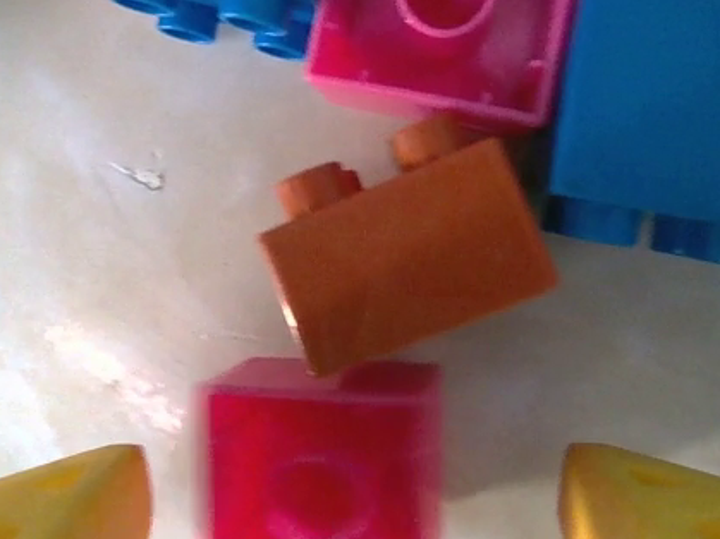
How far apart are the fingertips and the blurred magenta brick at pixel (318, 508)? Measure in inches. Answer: 0.3
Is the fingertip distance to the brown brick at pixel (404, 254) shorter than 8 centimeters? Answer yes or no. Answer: yes
